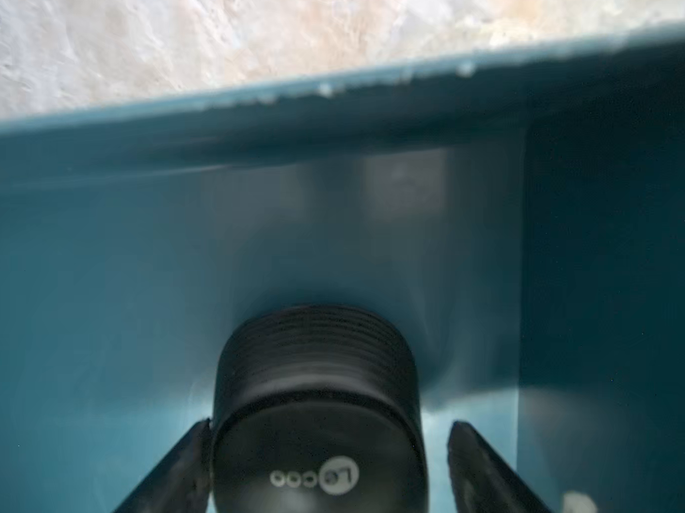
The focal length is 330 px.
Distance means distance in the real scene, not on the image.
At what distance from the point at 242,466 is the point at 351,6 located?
0.113 metres

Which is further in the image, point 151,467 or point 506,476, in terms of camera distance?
point 151,467

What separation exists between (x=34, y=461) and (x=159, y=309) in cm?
7.4

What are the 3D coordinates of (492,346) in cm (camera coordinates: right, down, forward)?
(4.8, 2.7, 10.8)

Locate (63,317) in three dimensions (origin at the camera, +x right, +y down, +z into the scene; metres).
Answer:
(-0.091, 0.018, 0.107)

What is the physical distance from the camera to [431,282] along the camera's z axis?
0.104 metres

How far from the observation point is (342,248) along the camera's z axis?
102mm

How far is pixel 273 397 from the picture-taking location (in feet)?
0.255

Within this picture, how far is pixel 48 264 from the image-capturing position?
0.104m

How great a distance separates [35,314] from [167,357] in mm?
44

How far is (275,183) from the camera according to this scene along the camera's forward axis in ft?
0.324

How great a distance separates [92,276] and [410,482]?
107 millimetres

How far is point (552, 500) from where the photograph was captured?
9.6cm

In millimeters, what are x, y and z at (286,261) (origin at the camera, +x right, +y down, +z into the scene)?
(-18, 1, 103)

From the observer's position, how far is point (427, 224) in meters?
0.100

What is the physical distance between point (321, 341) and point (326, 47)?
0.075 metres

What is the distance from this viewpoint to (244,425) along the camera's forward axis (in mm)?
78

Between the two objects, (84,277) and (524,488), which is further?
(84,277)

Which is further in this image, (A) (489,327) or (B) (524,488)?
(A) (489,327)

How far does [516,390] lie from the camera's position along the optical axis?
11.1 centimetres

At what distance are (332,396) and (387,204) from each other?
2.05 inches
